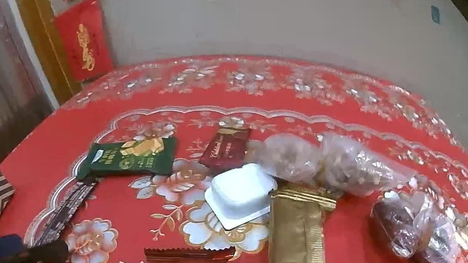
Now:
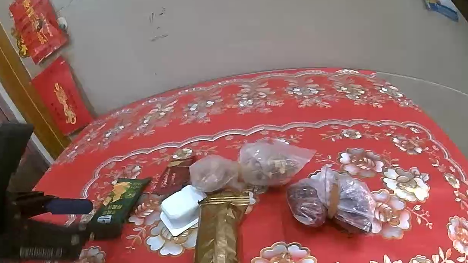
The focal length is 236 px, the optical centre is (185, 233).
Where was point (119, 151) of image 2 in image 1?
[145, 104]
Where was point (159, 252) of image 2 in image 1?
[203, 247]
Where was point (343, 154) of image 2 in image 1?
[412, 178]
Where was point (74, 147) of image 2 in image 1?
[87, 93]
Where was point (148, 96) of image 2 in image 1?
[182, 56]
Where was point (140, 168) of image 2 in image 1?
[173, 127]
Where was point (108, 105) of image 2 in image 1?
[133, 57]
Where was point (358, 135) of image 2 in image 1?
[421, 161]
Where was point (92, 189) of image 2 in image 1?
[106, 142]
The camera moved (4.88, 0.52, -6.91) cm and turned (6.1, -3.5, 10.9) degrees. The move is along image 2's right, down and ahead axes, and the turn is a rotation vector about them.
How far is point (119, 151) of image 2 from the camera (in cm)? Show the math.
Match in image 1: (145, 104)
Lens distortion: too large to triangulate
Depth by eye ≈ 39.8 cm
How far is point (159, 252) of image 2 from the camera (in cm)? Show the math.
Match in image 1: (203, 247)
Lens distortion: small
Without the rotation = (203, 247) rotated by (-6.1, 3.5, -10.9) degrees = (223, 267)
Shift in x = 223 - 159 = 64 px
Pixels from centre = 223 - 185 = 38 px
Depth = (focal length · move right - pixels from centre · move ahead) / shift = (236 · 4.88 - 38 · (-6.91)) / 64 = (1151.68 - (-262.58)) / 64 = 1414.26 / 64 = 22.1 cm
